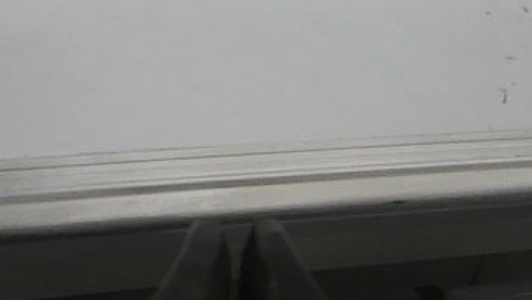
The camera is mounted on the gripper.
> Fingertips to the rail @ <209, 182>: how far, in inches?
About 3.1 inches.
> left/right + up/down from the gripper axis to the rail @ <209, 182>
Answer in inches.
Left 0.3 inches, down 1.0 inches.
